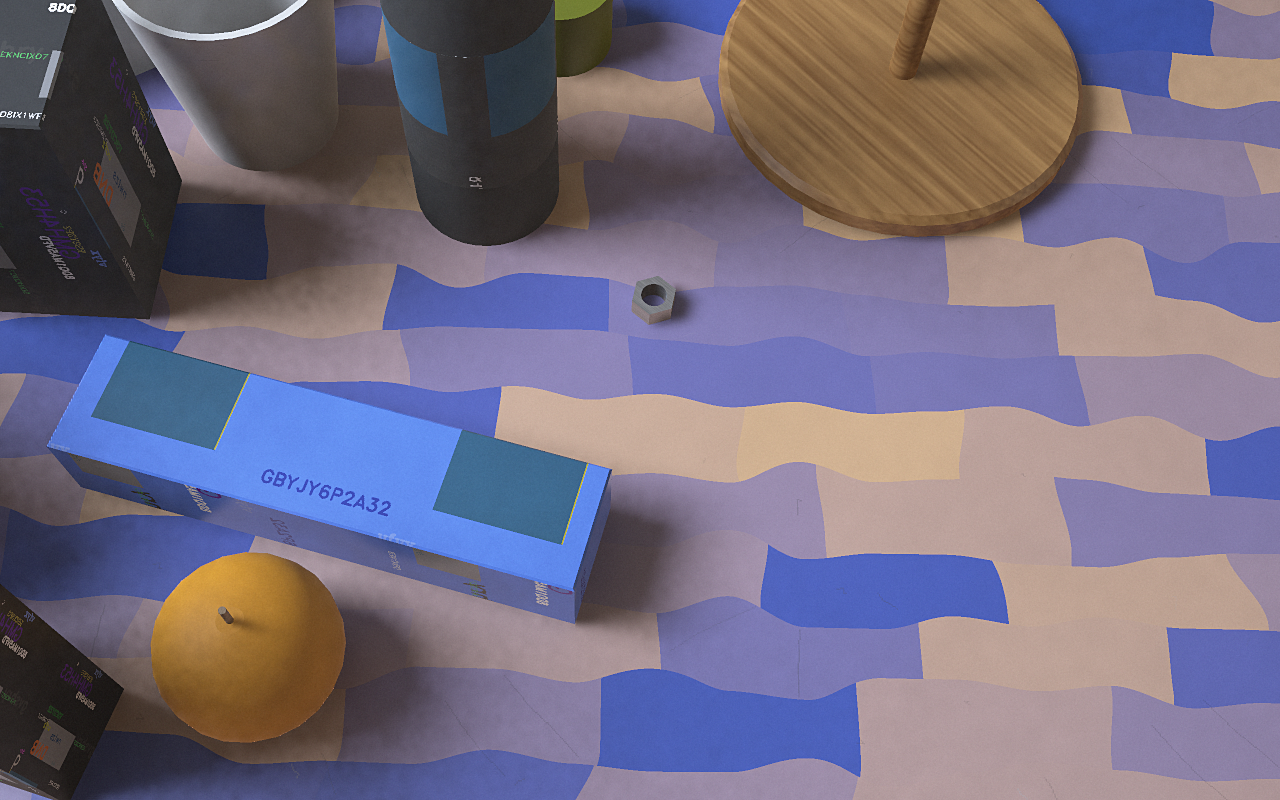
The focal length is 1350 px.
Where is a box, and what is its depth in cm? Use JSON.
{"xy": [336, 477], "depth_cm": 46.6}
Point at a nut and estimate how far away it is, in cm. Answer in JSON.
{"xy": [653, 289], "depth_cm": 54.4}
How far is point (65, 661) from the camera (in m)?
0.418
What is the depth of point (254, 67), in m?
0.498
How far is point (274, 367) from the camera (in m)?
0.526
